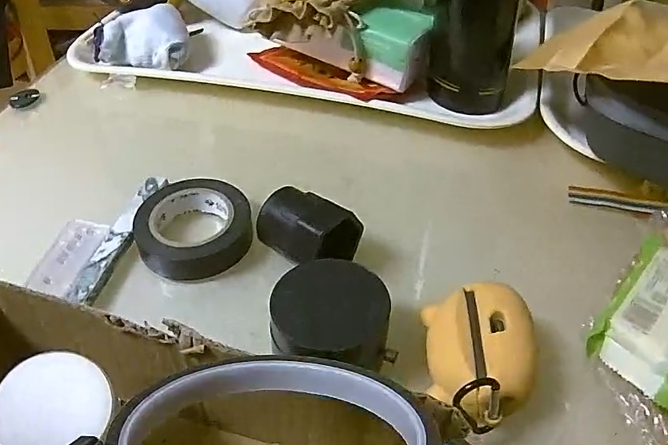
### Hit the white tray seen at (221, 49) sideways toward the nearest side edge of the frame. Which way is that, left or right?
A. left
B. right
A. left

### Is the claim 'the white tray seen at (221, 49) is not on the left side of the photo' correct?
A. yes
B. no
B. no

